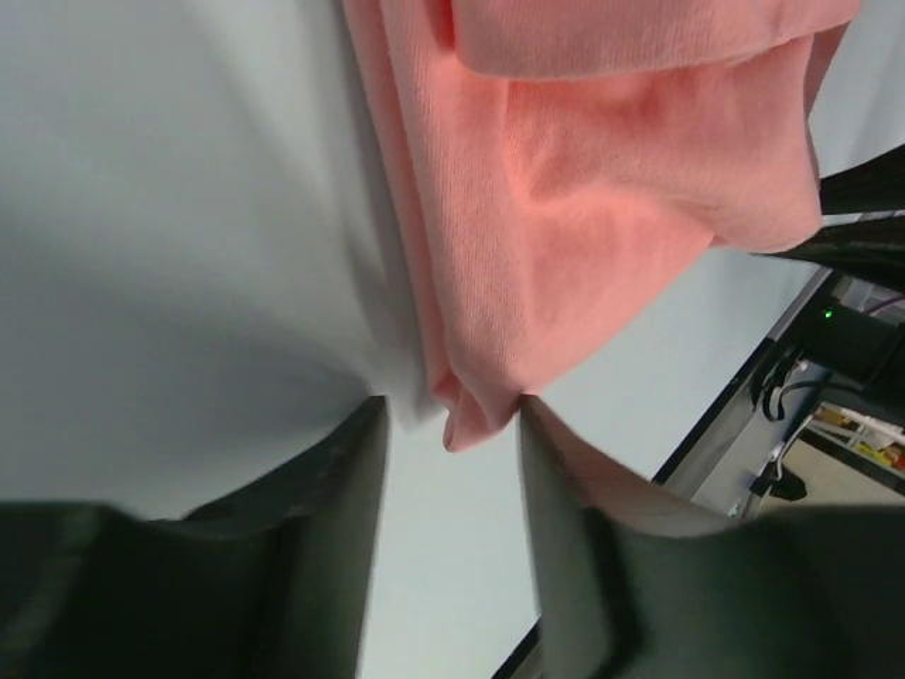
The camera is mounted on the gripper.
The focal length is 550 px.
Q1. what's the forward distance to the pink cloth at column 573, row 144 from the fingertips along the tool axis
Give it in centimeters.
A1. That'd be 2.7 centimetres.

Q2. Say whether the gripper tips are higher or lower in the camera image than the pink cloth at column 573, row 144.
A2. In the camera image, the gripper tips appear lower than the pink cloth at column 573, row 144.

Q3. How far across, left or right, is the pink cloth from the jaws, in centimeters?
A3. About 2.8 centimetres to the right, I think.

